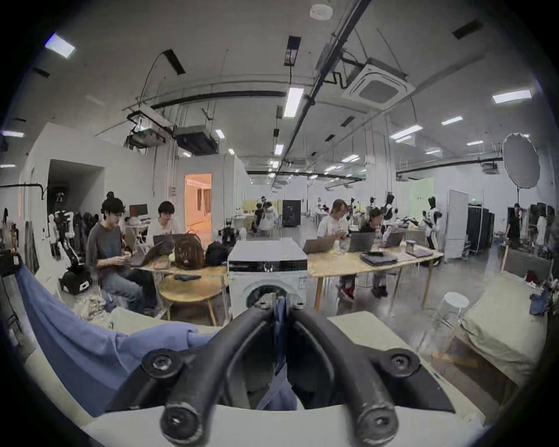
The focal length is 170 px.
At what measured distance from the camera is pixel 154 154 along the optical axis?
448.1cm

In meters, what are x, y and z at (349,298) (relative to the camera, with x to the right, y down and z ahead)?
(0.856, 0.909, 1.777)

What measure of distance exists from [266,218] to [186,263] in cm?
455.5

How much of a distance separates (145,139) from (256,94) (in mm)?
3811

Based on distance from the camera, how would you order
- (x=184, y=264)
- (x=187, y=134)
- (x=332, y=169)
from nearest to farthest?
(x=184, y=264) → (x=187, y=134) → (x=332, y=169)

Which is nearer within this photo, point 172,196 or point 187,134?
point 187,134

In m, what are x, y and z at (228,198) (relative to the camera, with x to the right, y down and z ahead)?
(-1.827, -0.923, 5.778)

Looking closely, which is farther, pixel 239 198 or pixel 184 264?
pixel 239 198

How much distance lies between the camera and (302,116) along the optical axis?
12.307 feet

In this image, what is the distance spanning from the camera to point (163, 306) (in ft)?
4.472

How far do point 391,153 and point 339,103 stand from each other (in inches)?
108.52

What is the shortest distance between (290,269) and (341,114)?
699.4cm

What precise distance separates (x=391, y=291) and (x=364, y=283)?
0.470 meters

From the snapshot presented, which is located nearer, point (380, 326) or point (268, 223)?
point (380, 326)

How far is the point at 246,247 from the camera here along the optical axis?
1452 mm

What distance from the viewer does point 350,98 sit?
91.56 inches

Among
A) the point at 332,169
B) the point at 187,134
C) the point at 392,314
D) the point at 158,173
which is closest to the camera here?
the point at 392,314

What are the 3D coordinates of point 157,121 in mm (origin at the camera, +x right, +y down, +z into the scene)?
(-3130, -2624, 2952)

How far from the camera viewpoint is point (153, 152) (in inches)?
175.51

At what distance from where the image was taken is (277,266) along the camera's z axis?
1.141 metres

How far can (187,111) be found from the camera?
15.077ft

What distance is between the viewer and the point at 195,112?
5.019 meters

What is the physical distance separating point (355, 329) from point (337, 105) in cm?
673.9
